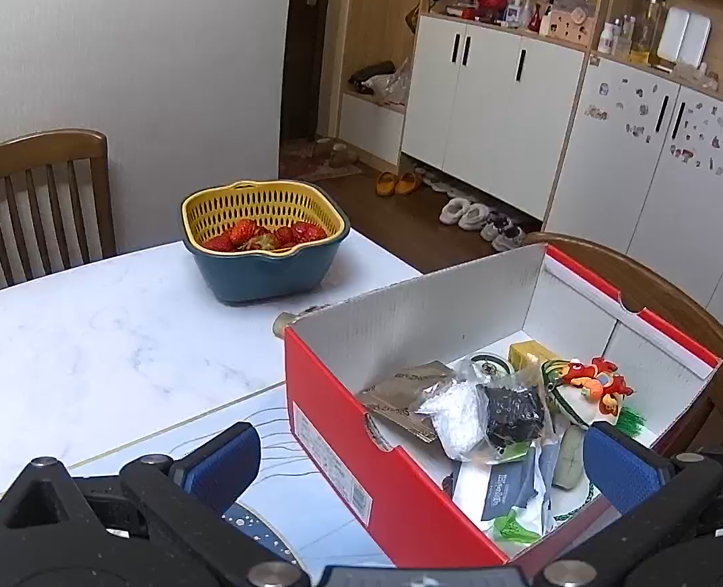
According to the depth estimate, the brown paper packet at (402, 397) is 39 centimeters from the camera.
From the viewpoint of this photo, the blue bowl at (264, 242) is 51 centimeters away.
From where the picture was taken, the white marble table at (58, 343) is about 46 centimeters away.
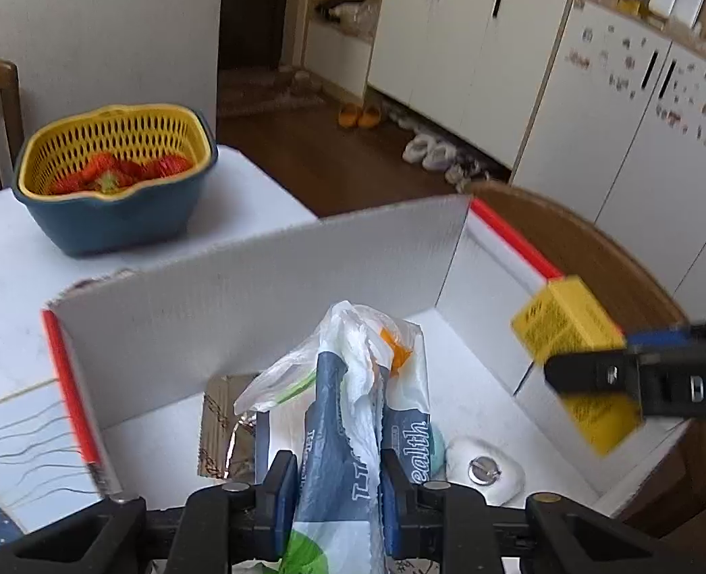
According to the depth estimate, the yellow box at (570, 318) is 20 centimeters from the camera.
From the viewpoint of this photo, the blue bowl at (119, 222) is 37 centimeters away.
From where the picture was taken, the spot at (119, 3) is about 96 centimeters away.
